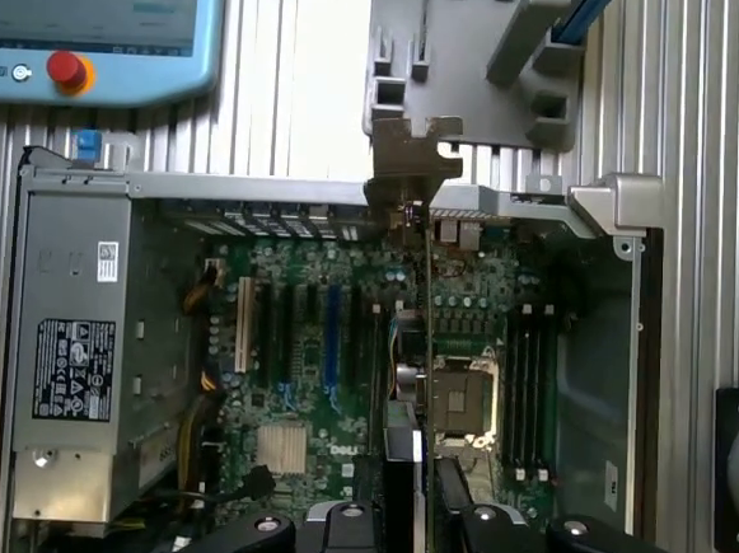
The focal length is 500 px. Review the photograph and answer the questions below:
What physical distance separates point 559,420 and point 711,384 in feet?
0.55

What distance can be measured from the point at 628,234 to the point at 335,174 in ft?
0.89

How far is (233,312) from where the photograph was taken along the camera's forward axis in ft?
1.51

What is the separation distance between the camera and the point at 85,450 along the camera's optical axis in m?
0.31

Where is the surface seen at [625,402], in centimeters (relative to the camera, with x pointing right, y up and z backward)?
(16.5, -8.1, -32.0)

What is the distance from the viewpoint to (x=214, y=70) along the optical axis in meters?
0.46

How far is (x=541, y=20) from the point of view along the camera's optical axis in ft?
1.23

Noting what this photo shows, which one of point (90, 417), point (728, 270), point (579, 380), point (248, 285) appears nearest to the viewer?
point (90, 417)

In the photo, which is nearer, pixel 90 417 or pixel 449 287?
pixel 90 417

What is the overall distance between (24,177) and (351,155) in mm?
273

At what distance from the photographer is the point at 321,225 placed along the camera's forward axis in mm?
391

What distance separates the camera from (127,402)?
32.5 cm

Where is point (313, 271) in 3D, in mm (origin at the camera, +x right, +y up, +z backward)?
(-52, 5, -466)

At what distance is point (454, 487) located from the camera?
11.3cm

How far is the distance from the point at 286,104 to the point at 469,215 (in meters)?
0.21

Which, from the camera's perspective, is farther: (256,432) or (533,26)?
(256,432)

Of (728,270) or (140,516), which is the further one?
(728,270)

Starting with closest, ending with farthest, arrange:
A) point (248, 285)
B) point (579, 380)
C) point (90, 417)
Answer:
point (90, 417), point (579, 380), point (248, 285)

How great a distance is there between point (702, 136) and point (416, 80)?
0.29 meters

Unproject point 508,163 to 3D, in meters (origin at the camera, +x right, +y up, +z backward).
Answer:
(0.136, 0.111, -0.492)

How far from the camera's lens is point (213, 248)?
1.530 ft

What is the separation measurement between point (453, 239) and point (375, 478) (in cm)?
33.9

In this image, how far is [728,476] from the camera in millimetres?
469
